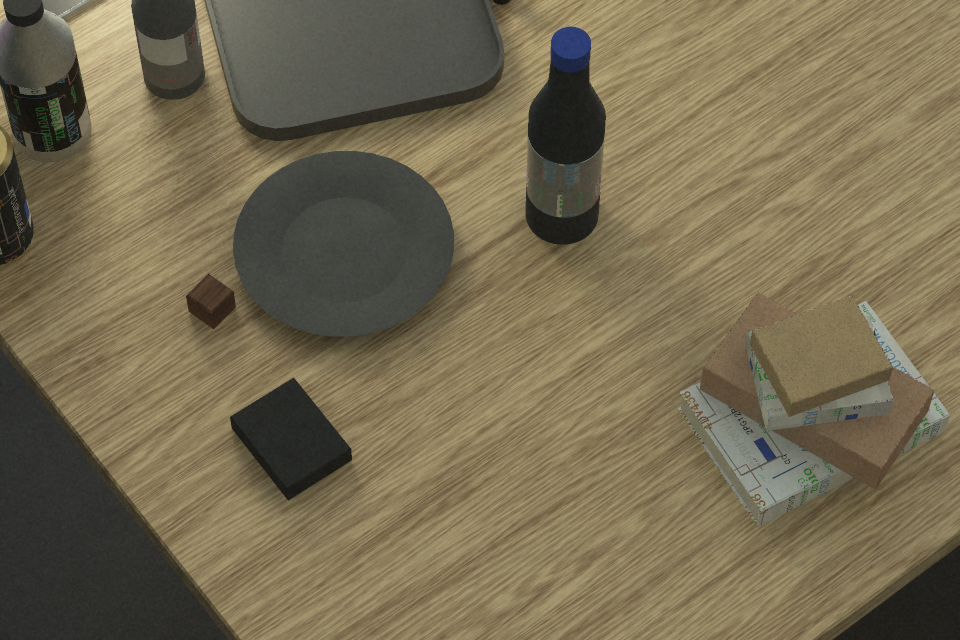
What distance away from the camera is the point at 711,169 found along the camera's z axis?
2.193m

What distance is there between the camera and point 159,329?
2112 mm

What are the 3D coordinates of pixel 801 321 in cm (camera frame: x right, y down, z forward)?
(24.2, 0.1, 199.4)

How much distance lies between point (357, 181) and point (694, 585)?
1.463 feet

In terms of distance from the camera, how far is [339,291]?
2.126 meters

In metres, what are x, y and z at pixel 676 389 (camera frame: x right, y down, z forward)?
(0.155, 0.055, 2.085)

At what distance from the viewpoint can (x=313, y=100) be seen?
7.300 feet

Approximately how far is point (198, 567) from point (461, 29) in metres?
0.544

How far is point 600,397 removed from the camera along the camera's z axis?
2081 mm

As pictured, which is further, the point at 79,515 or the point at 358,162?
the point at 79,515

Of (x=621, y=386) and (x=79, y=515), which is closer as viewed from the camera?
(x=621, y=386)

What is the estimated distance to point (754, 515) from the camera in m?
2.024

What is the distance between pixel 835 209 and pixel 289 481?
1.674ft

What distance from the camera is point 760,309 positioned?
2.051 metres

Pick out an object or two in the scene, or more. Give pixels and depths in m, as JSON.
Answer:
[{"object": "box", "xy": [291, 438], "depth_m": 2.038}]

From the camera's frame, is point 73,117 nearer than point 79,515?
Yes

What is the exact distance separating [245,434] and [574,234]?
1.047 ft

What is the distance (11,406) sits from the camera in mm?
3106
